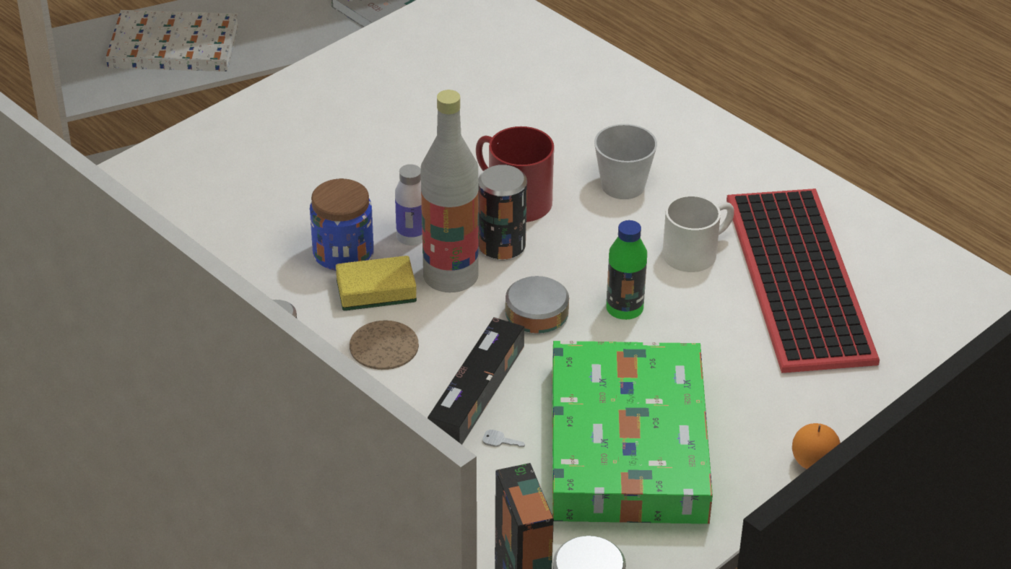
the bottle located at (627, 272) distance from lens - 2.70m
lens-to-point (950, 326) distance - 2.75m
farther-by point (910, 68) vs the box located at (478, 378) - 1.76m
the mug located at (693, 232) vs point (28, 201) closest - Point (28, 201)
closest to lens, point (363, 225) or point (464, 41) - Point (363, 225)
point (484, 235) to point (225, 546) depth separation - 0.43m
